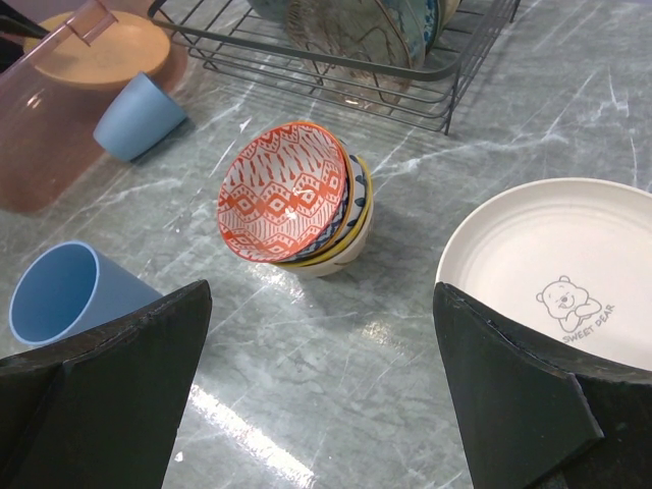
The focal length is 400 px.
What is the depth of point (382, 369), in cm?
34.6
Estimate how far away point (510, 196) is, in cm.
32.9
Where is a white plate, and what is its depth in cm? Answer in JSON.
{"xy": [553, 254], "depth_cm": 31.9}
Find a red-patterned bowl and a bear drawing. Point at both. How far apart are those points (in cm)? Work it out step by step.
Red-patterned bowl: at (281, 191), depth ≈ 36.5 cm
Bear drawing: at (568, 305), depth ≈ 30.1 cm
Gap in the image plane ≈ 24.4 cm
Depth gap = 36.5 − 30.1 = 6.4 cm
Distance = √(gap in the image plane² + depth gap²) = √(24.4² + 6.4²) = 25.2 cm
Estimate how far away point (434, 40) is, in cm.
42.1
